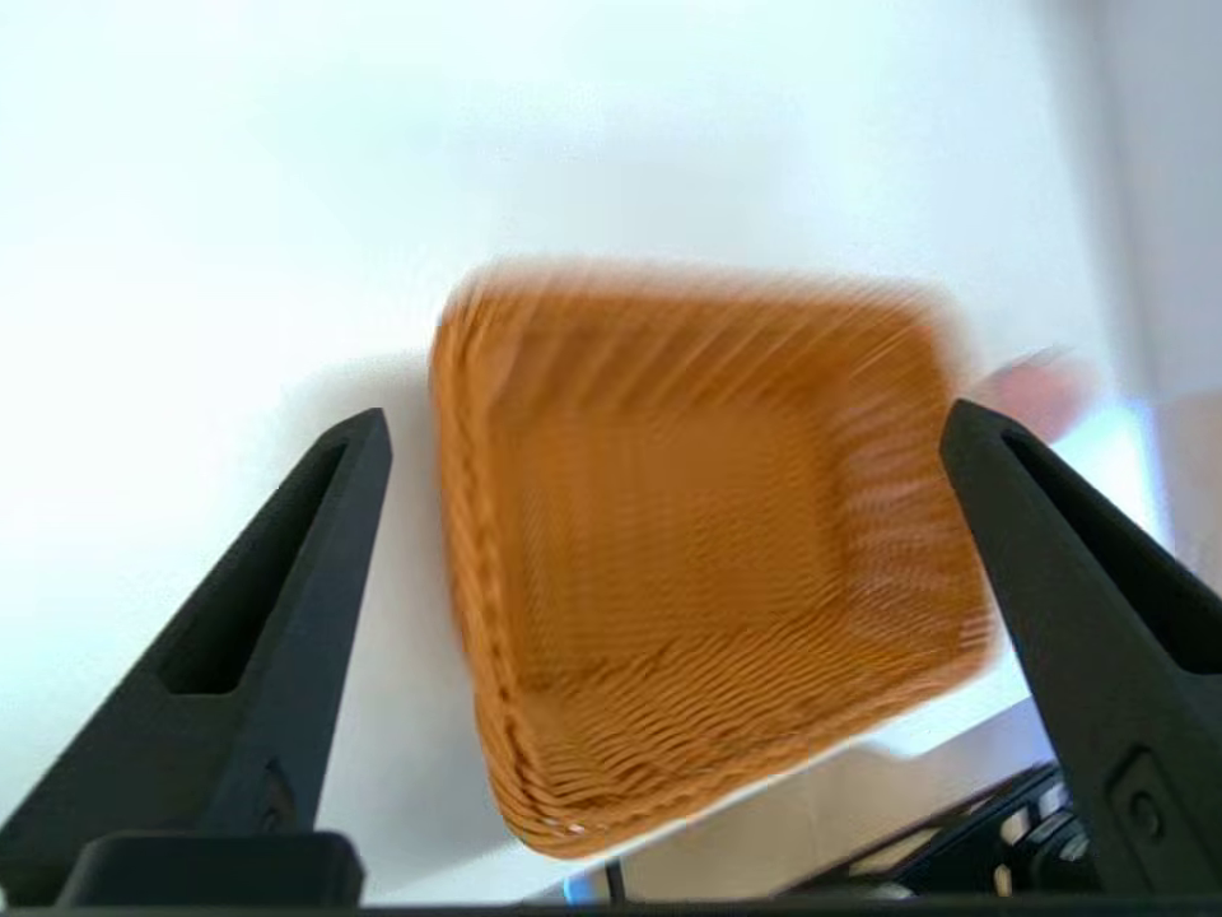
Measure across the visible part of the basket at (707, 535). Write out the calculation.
Actual size ≈ 20.0 cm
Edge pixels: (667, 276), (752, 787)
Size in the image = sqrt((752 - 667)^2 + (787 - 276)^2) = 518 px
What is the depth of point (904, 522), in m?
0.431
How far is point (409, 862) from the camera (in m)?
0.323
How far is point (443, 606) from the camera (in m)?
0.346
